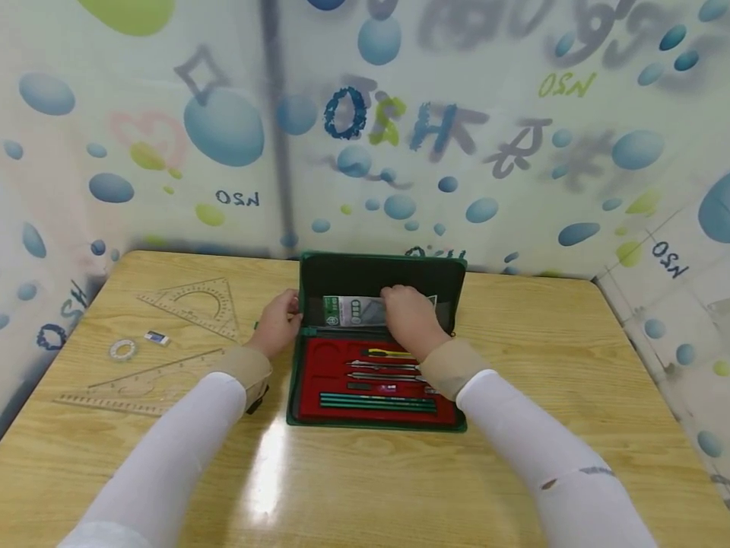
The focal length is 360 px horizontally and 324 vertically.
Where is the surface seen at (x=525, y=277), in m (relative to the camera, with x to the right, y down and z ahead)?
(0.343, 0.009, 0.793)

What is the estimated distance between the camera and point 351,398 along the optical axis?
1.806 feet

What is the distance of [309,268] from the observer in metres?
0.573

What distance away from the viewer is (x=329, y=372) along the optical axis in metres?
0.577

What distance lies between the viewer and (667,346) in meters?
0.634

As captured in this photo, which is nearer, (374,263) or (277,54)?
(277,54)

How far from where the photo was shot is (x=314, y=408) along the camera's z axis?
537 mm

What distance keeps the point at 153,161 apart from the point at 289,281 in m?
0.331

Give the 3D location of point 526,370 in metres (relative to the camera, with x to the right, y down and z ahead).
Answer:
(0.274, 0.182, 0.631)

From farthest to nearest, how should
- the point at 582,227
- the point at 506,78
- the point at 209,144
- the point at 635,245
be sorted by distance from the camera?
the point at 635,245, the point at 582,227, the point at 209,144, the point at 506,78

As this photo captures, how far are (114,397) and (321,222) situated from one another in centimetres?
46.5

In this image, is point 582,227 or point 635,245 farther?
point 635,245

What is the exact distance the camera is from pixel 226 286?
68.4 centimetres

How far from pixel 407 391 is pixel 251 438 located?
0.242 m

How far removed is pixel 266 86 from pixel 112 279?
0.495m

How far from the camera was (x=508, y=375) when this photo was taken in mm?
619

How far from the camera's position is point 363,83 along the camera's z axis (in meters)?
0.516

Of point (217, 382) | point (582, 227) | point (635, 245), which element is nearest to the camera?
point (217, 382)

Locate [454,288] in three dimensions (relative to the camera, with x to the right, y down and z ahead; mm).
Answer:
(149, 26, 614)

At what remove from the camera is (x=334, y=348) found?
604 mm

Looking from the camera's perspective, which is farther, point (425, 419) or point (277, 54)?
point (425, 419)

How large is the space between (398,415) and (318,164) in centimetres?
46.5

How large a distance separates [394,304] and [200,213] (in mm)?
433
